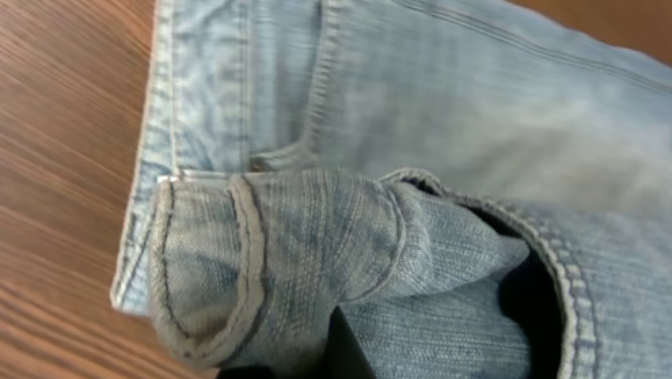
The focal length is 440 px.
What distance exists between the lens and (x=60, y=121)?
190 mm

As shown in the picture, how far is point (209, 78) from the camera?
21.6 centimetres

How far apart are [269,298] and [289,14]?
0.628 ft

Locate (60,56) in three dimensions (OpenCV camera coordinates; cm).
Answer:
(-12.6, -6.1, 18.8)

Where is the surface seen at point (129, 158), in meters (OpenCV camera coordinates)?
(-0.100, -0.015, 0.206)

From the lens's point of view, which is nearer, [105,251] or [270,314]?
[270,314]

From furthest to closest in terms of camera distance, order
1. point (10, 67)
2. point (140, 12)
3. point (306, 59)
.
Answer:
point (306, 59) → point (140, 12) → point (10, 67)

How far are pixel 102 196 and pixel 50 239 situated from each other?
2.9 centimetres

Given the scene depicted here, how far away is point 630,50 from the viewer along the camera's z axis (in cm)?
41.3

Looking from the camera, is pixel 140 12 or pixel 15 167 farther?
pixel 140 12

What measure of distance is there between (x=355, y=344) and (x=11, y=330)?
0.608 ft

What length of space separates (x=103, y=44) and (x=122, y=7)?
2.1 cm

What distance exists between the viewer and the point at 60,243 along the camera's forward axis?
19.2 centimetres

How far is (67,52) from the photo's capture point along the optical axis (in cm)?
19.0

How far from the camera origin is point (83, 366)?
19.9 cm

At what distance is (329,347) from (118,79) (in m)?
0.182

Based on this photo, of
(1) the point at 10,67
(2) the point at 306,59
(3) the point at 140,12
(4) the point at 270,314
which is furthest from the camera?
(2) the point at 306,59

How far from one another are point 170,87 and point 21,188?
0.081 m

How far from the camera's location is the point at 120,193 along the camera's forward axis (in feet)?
0.670

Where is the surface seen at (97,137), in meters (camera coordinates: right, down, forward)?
(-0.113, -0.024, 0.198)

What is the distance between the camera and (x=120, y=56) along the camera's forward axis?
0.661ft

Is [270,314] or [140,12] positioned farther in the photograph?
[140,12]

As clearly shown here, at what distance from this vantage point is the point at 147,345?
8.41 inches
